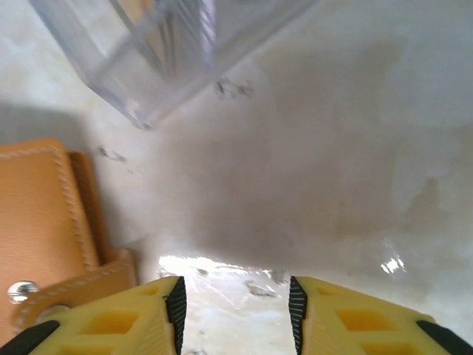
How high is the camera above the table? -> 0.100 meters.
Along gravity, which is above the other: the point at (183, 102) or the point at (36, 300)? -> The point at (36, 300).
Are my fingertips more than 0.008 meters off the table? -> Yes.
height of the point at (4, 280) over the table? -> 0.023 meters.
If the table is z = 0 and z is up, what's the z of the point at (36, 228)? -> 0.019 meters.
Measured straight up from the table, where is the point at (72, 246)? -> 0.015 meters.
